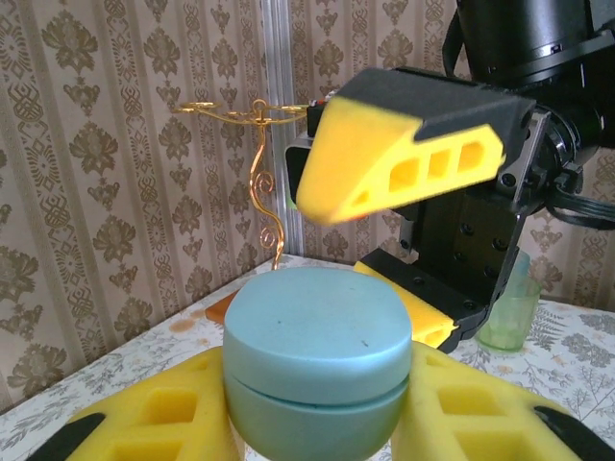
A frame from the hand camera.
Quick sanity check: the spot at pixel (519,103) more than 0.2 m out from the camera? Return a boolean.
false
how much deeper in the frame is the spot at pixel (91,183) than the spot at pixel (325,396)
around 0.47 m
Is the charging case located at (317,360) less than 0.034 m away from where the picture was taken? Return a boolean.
false
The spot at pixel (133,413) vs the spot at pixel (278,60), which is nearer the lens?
the spot at pixel (133,413)
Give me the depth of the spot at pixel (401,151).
around 0.10 m
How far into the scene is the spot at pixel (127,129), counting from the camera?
around 0.56 m
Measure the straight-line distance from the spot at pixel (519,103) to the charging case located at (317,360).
around 0.10 m
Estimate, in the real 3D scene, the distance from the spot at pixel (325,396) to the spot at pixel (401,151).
around 0.07 m
